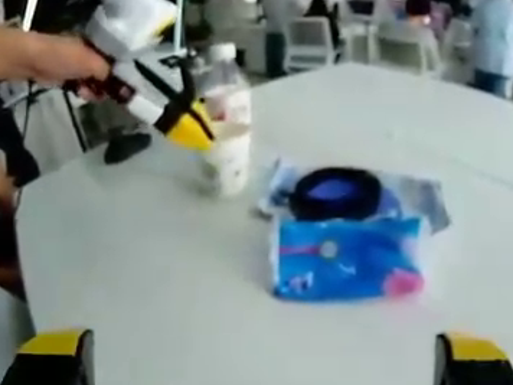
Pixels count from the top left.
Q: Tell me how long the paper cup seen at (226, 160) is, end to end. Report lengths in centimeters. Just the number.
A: 9
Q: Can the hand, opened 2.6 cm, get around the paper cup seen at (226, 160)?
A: No
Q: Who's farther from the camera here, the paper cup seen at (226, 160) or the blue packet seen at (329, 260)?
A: paper cup
